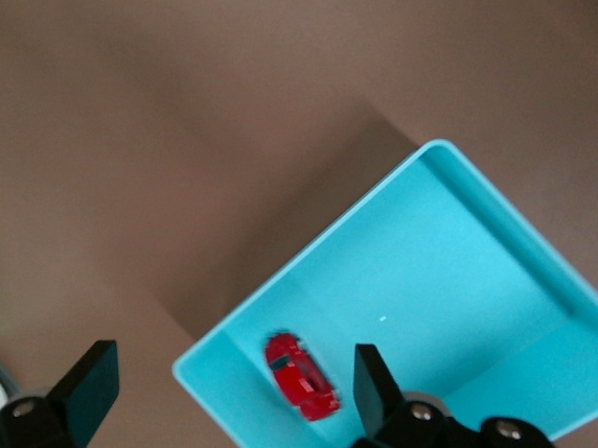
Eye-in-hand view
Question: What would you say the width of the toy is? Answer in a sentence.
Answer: The toy is approximately 4.4 cm in width.

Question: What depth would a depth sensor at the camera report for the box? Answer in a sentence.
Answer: The z-distance from the camera to the box is 38.3 cm.

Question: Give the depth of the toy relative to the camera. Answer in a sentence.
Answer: The photo places the toy at a depth of 39.4 cm.

